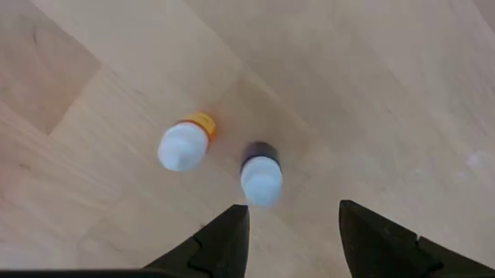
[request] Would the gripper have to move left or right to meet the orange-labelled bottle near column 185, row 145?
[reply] Left.
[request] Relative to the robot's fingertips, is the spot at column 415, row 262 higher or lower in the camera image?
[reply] Lower.
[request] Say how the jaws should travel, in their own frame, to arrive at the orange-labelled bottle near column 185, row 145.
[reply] Left by 1.6 inches, up by 0.9 inches and forward by 0.2 inches.
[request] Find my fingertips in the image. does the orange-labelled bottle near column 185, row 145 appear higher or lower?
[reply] Higher.
